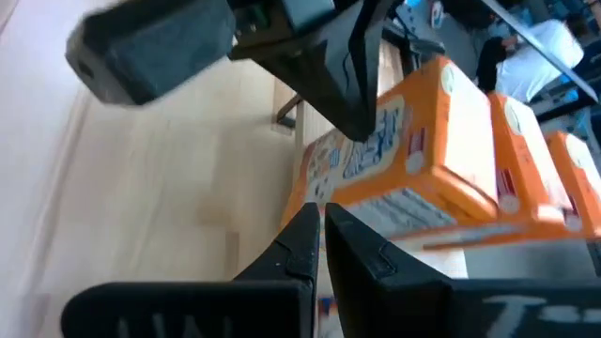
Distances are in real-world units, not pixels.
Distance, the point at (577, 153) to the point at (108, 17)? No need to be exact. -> 11 inches.
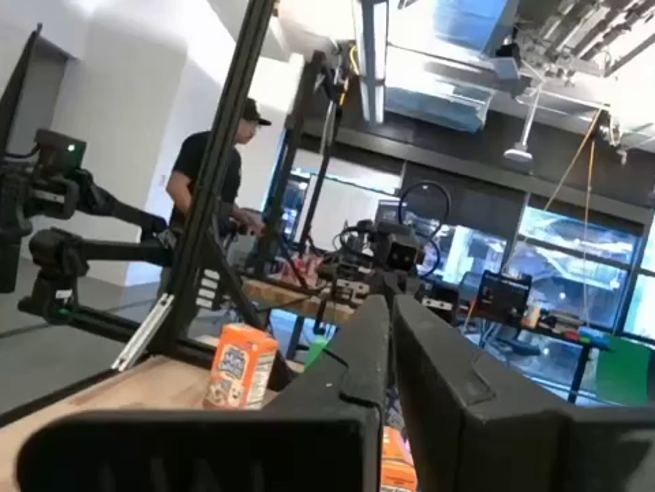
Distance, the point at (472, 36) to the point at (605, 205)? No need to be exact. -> 91 inches.
